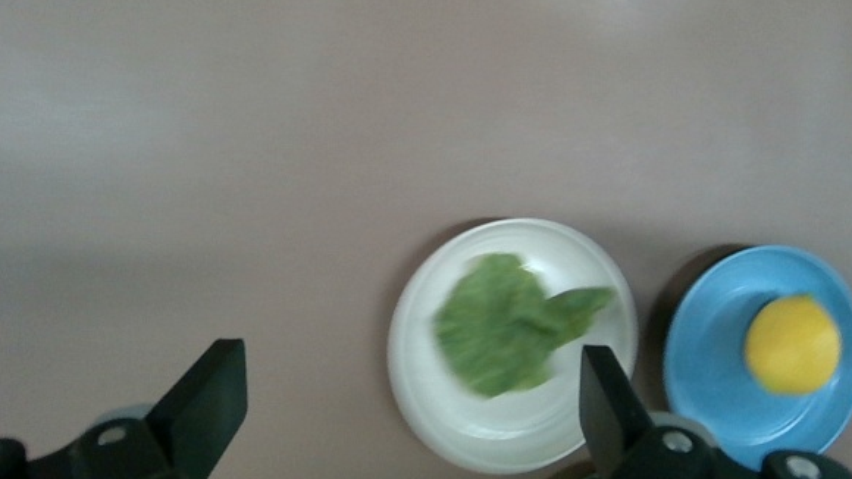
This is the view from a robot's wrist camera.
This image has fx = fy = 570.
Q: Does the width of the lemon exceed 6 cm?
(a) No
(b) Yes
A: b
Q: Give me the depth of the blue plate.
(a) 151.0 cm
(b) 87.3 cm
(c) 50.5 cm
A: c
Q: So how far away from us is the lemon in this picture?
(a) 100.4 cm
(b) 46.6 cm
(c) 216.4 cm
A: b
